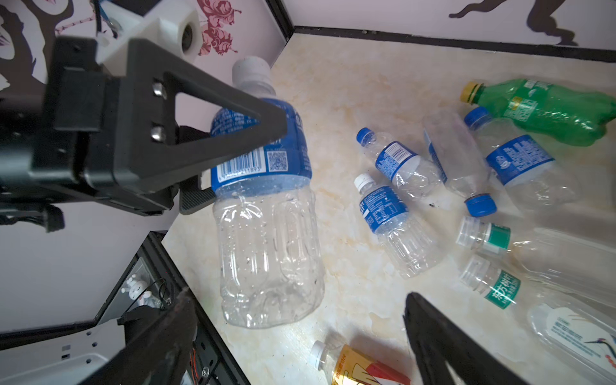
Side of the green bottle the gripper is on (as seen in the image): left
The sideways direction that takes the gripper toward the pale blue label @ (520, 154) is right.
Gripper direction (vertical, image) to get away from the green bottle: down.
